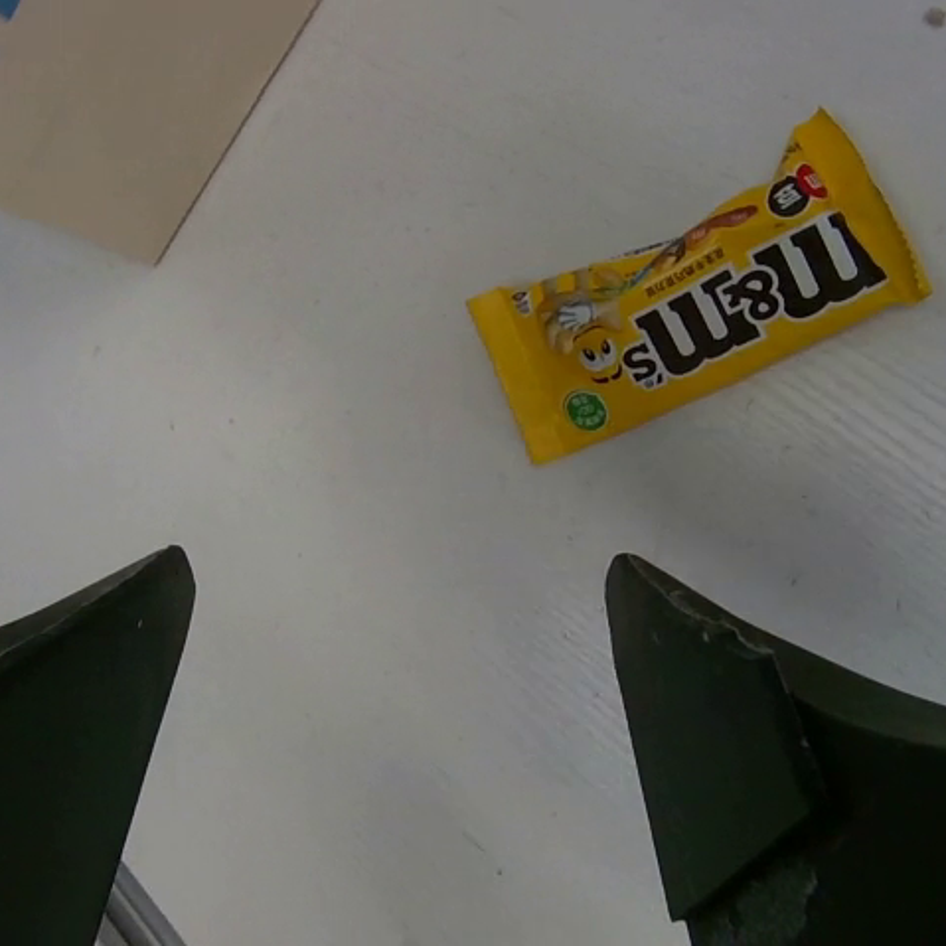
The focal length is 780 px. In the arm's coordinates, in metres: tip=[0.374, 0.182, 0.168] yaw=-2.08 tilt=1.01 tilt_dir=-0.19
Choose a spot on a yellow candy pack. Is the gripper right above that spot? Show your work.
Yellow candy pack: pixel (609, 344)
Where the gripper would land: (595, 548)
Gap right in the picture ≈ 0.011 m
Gap up in the picture ≈ 0.069 m
Picture right, in the arm's axes = (cos(yaw), sin(yaw)) = (cos(-2.08), sin(-2.08)) = (-0.487, -0.873)
Picture up, in the arm's axes = (-sin(yaw), cos(yaw)) = (0.873, -0.487)
Move = gap right * picture right + gap up * picture up = 0.011 * (-0.487, -0.873) + 0.069 * (0.873, -0.487) = (0.055, -0.043) m
Goal = tip + move = (0.374, 0.182) + (0.055, -0.043) = (0.429, 0.139) m
Length of the move = sqrt(0.055^2 + (-0.043)^2) = 0.070 m
Lined up (within 0.02 m)? 0.070 >= 0.02, so no
